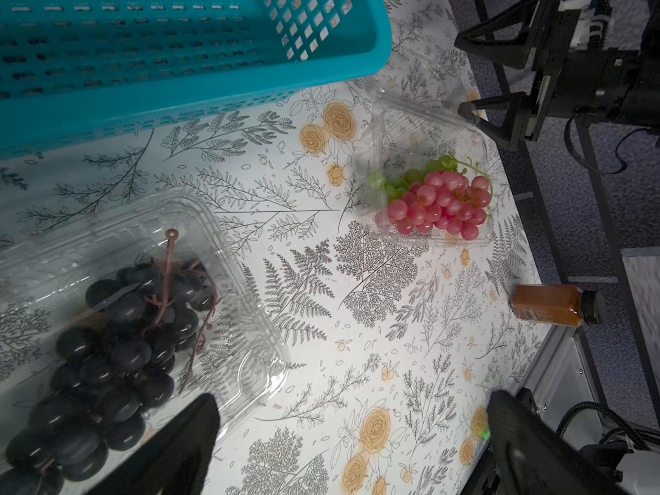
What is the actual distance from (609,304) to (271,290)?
600 mm

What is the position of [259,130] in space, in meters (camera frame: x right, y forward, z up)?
(-0.062, 0.252, 0.097)

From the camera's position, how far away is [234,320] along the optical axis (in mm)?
232

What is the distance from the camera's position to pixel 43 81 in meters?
0.186

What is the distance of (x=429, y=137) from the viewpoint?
360mm

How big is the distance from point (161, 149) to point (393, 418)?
32.2 centimetres

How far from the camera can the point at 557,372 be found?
18.87 inches

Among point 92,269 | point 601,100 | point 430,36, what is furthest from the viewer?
point 430,36

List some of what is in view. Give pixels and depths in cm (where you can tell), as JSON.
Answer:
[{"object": "closed clear container", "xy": [215, 274]}, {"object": "brown bottle", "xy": [549, 306], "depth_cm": 37.5}]

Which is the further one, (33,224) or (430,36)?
(430,36)

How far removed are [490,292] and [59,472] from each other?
0.456m

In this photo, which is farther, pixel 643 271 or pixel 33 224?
pixel 643 271

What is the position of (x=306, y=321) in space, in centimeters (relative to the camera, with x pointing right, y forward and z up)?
(-2.1, 26.0, -6.4)

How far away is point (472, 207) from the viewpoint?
0.288m

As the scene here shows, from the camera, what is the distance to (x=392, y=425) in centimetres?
29.8

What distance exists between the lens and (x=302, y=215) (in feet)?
0.873

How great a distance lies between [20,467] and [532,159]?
646 millimetres

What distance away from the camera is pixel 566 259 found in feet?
1.610
